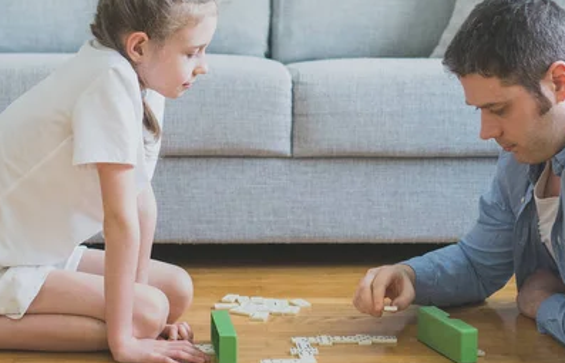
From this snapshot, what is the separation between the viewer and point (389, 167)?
108 inches

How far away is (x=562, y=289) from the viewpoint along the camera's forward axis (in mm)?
2247

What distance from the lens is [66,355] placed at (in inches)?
80.6

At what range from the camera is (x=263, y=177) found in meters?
2.71

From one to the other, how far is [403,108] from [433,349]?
2.48 feet

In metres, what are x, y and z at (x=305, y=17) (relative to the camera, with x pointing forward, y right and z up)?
(3.32, 0.07, 0.48)

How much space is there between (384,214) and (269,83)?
1.39 ft

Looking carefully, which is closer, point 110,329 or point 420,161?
point 110,329

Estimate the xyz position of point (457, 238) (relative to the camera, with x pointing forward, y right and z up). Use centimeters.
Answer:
(277, 43, -14)

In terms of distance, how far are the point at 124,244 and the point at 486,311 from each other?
86 centimetres

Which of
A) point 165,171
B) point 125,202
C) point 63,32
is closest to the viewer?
point 125,202

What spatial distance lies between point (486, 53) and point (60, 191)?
780mm

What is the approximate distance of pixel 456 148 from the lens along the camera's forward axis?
271cm

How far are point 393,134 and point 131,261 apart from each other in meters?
0.95

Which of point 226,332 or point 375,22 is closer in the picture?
point 226,332

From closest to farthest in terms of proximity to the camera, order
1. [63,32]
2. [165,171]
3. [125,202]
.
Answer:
1. [125,202]
2. [165,171]
3. [63,32]

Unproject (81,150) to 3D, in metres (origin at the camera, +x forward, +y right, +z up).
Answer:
(1.89, -0.34, 0.05)

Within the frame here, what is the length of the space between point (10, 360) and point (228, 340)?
392mm

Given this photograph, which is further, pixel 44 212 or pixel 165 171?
pixel 165 171

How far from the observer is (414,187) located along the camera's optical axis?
2.74 metres

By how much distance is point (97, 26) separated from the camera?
2003mm

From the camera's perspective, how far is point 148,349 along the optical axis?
199cm

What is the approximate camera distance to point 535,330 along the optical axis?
7.34 feet
